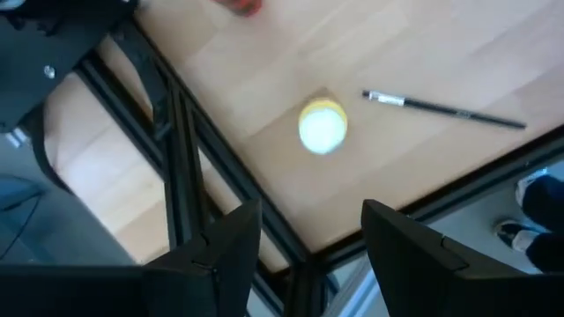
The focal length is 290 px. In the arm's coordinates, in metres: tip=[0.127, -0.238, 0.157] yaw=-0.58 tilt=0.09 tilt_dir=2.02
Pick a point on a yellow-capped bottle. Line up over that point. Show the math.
Yellow-capped bottle: at (322, 128)
Where the gripper would land: (310, 128)
Offset right in the picture ≈ 0.007 m
Offset up in the picture ≈ 0.019 m
Picture right, in the arm's axes = (cos(yaw), sin(yaw)) = (cos(-0.58), sin(-0.58)) = (0.836, -0.548)
Picture up, in the arm's axes = (-sin(yaw), cos(yaw)) = (0.548, 0.836)
Move = offset right × picture right + offset up × picture up = 0.007 × (0.836, -0.548) + 0.019 × (0.548, 0.836) = (0.016, 0.012) m
New position = tip + move = (0.127, -0.238) + (0.016, 0.012) = (0.143, -0.226) m
Distance to move = √(0.016² + 0.012²) = 0.02000 m
Lined up before the move (within 0.02 m)? 0.02000 ≥ 0.02, so no
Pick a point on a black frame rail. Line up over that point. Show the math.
Black frame rail: at (176, 131)
Where the gripper would land: (310, 128)
Offset right in the picture ≈ -0.104 m
Offset up in the picture ≈ 0.007 m
Picture right, in the arm's axes = (cos(yaw), sin(yaw)) = (cos(-0.58), sin(-0.58)) = (0.836, -0.548)
Picture up, in the arm's axes = (-sin(yaw), cos(yaw)) = (0.548, 0.836)
Move = offset right × picture right + offset up × picture up = -0.104 × (0.836, -0.548) + 0.007 × (0.548, 0.836) = (-0.083, 0.063) m
New position = tip + move = (0.127, -0.238) + (-0.083, 0.063) = (0.044, -0.175) m
Distance to move = √((-0.083)² + 0.063²) = 0.104 m
Lined up before the move (within 0.02 m)? 0.104 ≥ 0.02, so no
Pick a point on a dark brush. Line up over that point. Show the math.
Dark brush: at (443, 107)
Where the gripper would land: (310, 128)
Offset right in the picture ≈ 0.116 m
Offset up in the picture ≈ 0.021 m
Picture right, in the arm's axes = (cos(yaw), sin(yaw)) = (cos(-0.58), sin(-0.58)) = (0.836, -0.548)
Picture up, in the arm's axes = (-sin(yaw), cos(yaw)) = (0.548, 0.836)
Move = offset right × picture right + offset up × picture up = 0.116 × (0.836, -0.548) + 0.021 × (0.548, 0.836) = (0.108, -0.046) m
New position = tip + move = (0.127, -0.238) + (0.108, -0.046) = (0.235, -0.284) m
Distance to move = √(0.108² + (-0.046)²) = 0.117 m
Lined up before the move (within 0.02 m)? 0.117 ≥ 0.02, so no
